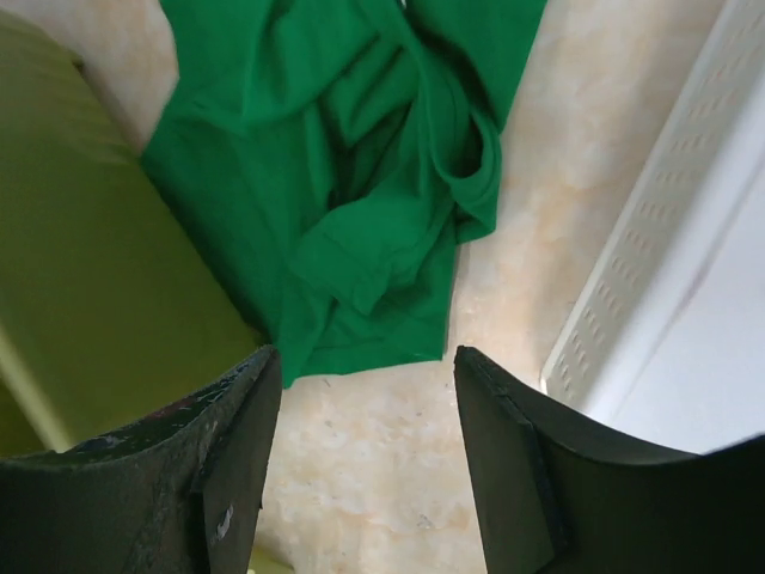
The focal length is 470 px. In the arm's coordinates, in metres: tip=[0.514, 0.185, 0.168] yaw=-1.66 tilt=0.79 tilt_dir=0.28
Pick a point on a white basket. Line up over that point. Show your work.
White basket: pixel (641, 301)
Spot straight below the gripper: (449, 296)
Gap right in the image: about 0.085 m
Gap up in the image: about 0.014 m
Image right, in the arm's axes = (cos(yaw), sin(yaw)) = (cos(-1.66), sin(-1.66)) = (-0.089, -0.996)
Image up, in the arm's axes = (-sin(yaw), cos(yaw)) = (0.996, -0.089)
Move = gap right * image right + gap up * image up = 0.085 * (-0.089, -0.996) + 0.014 * (0.996, -0.089) = (0.006, -0.086) m
Goal = tip + move = (0.514, 0.185) + (0.006, -0.086) = (0.520, 0.099) m
Length of the move = sqrt(0.006^2 + (-0.086)^2) = 0.086 m
Lined up to begin with (within 0.02 m)? 0.086 >= 0.02, so no
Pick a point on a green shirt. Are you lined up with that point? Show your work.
Green shirt: pixel (323, 154)
Spot straight below the gripper: (449, 296)
Gap right in the image: about -0.063 m
Gap up in the image: about 0.076 m
Image right, in the arm's axes = (cos(yaw), sin(yaw)) = (cos(-1.66), sin(-1.66)) = (-0.089, -0.996)
Image up, in the arm's axes = (-sin(yaw), cos(yaw)) = (0.996, -0.089)
Move = gap right * image right + gap up * image up = -0.063 * (-0.089, -0.996) + 0.076 * (0.996, -0.089) = (0.081, 0.056) m
Goal = tip + move = (0.514, 0.185) + (0.081, 0.056) = (0.595, 0.241) m
Length of the move = sqrt(0.081^2 + 0.056^2) = 0.098 m
Lined up (within 0.02 m)? 0.098 >= 0.02, so no
